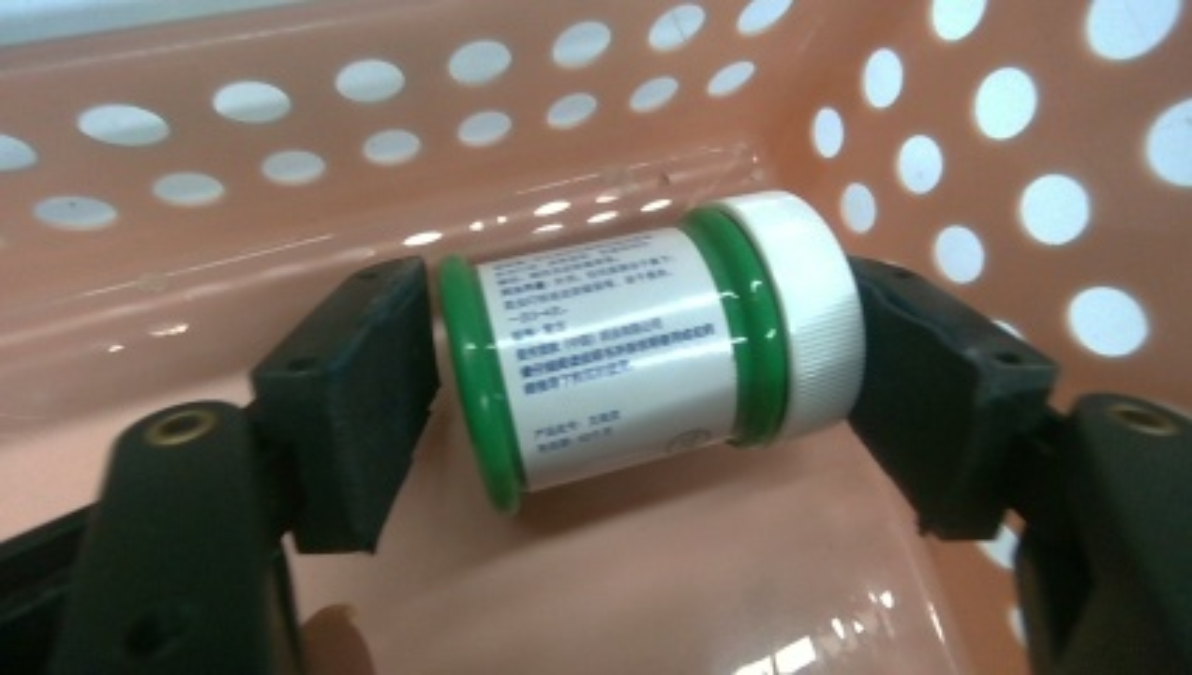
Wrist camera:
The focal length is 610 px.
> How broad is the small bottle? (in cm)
3 centimetres.
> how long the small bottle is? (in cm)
5 centimetres.
